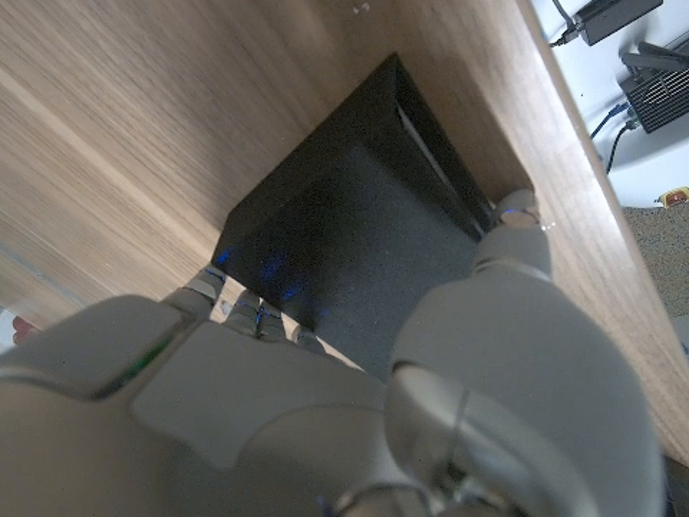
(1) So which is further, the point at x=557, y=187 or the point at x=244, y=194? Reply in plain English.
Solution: I think the point at x=244, y=194.
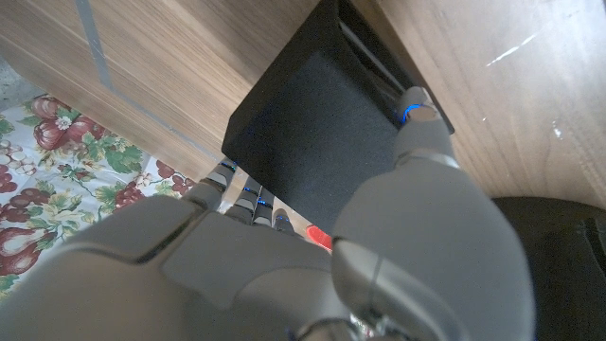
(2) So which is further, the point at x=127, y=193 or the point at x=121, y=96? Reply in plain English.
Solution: I think the point at x=127, y=193.
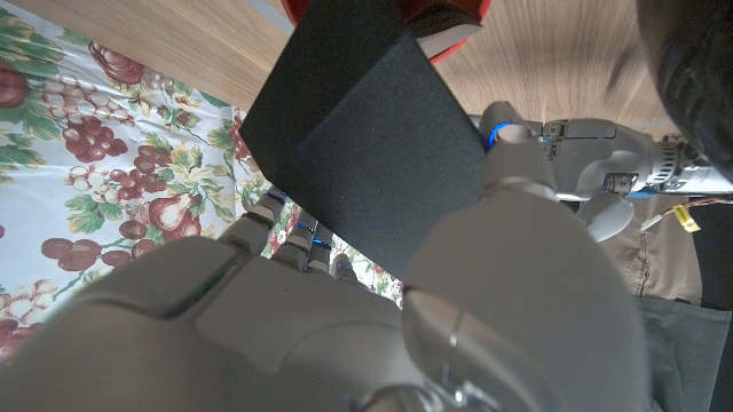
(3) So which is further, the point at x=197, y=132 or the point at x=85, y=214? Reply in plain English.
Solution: I think the point at x=197, y=132.
